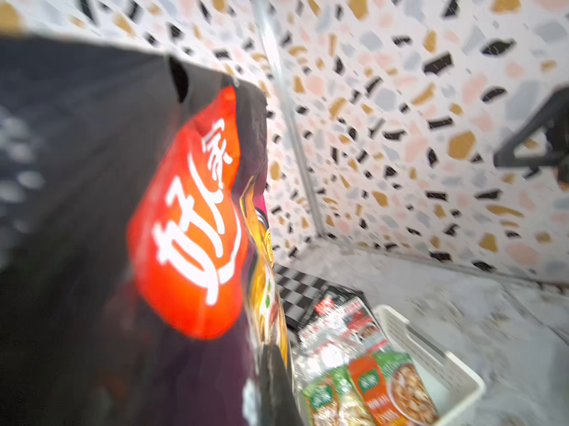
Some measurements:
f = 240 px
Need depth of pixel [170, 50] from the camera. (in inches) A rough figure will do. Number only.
25

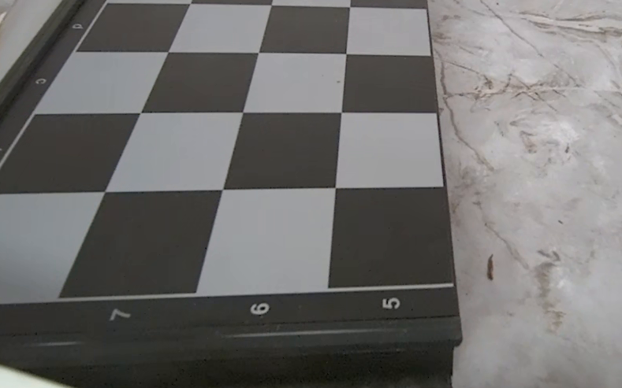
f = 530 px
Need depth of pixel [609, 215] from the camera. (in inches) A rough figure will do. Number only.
9

